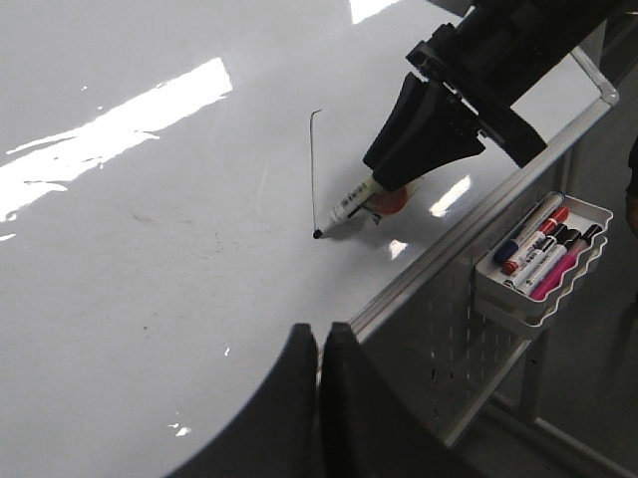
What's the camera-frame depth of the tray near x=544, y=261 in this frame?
The depth is 0.598 m.
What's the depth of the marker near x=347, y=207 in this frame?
The depth is 0.370 m.
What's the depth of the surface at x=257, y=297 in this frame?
The depth is 0.333 m.
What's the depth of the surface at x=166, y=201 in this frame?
The depth is 0.331 m.
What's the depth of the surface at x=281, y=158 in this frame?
The depth is 0.376 m.
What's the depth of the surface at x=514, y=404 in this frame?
The depth is 1.120 m.
